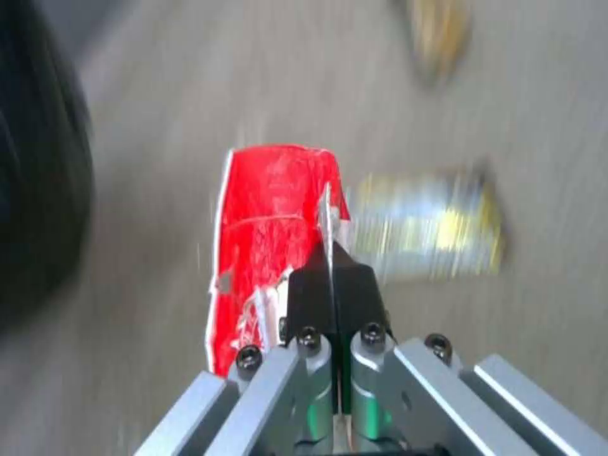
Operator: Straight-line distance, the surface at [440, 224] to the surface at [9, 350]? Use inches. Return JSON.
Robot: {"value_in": 21}
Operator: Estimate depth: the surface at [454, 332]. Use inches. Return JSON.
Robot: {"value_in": 11}
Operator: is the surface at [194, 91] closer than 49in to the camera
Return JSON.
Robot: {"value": true}
